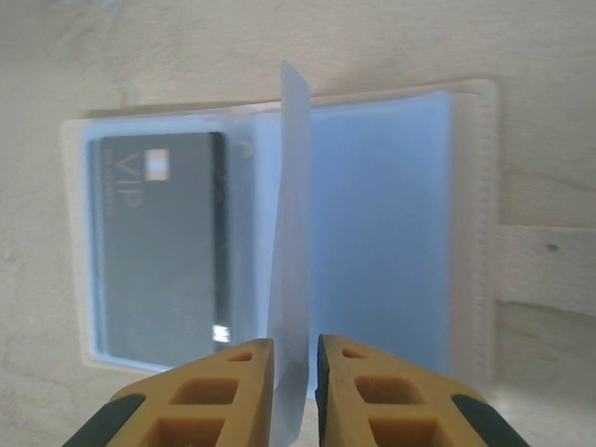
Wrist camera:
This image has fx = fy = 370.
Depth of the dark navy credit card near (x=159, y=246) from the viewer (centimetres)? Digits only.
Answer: 13.7
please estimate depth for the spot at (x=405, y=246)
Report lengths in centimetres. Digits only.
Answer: 11.4
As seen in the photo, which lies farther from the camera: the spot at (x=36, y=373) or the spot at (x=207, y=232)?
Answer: spot at (x=36, y=373)
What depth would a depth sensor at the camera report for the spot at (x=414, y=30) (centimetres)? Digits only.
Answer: 11.1
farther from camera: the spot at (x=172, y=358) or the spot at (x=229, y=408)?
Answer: spot at (x=172, y=358)
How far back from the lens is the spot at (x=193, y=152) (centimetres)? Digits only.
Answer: 12.7
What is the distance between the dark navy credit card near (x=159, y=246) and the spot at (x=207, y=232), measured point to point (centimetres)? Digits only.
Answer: 2.2
